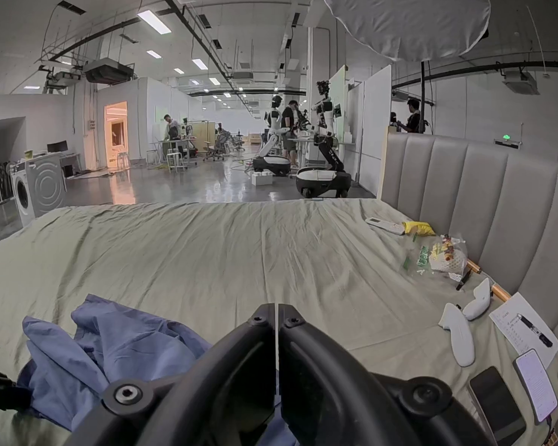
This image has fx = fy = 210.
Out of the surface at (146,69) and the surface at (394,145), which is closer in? Going with the surface at (394,145).
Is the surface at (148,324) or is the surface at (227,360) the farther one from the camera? The surface at (148,324), by depth.
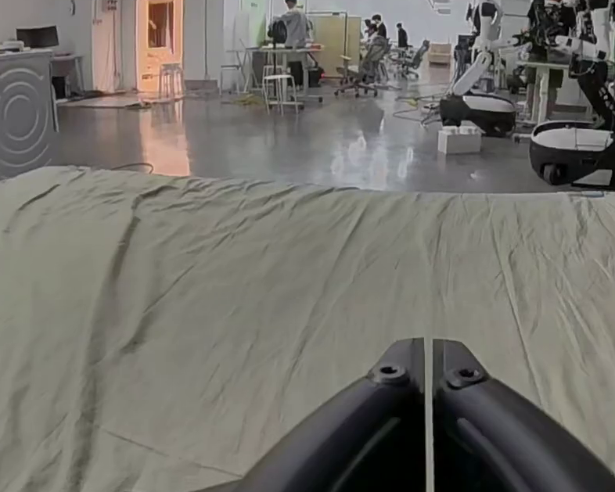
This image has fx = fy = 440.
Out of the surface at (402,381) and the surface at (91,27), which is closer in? Going with the surface at (402,381).
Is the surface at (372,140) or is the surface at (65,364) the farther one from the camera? The surface at (372,140), by depth.
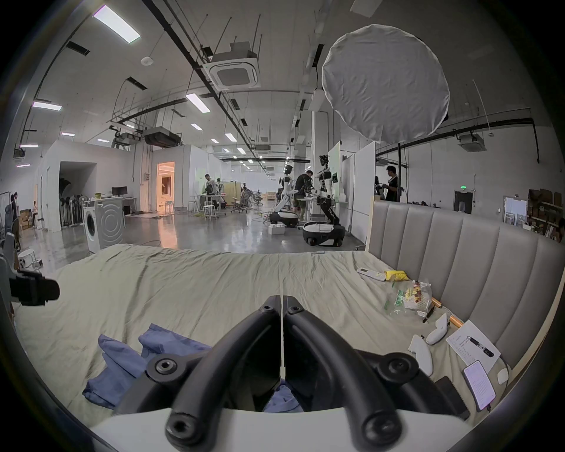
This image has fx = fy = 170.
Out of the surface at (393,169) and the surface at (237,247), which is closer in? Going with the surface at (237,247).
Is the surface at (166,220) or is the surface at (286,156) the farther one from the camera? The surface at (286,156), by depth.
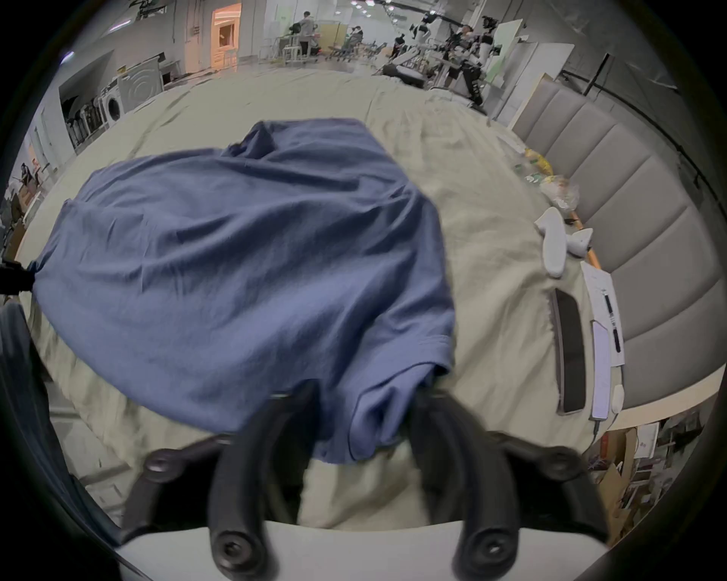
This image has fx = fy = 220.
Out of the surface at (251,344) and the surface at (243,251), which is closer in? Going with the surface at (251,344).
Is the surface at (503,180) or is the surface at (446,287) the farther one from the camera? The surface at (503,180), by depth.
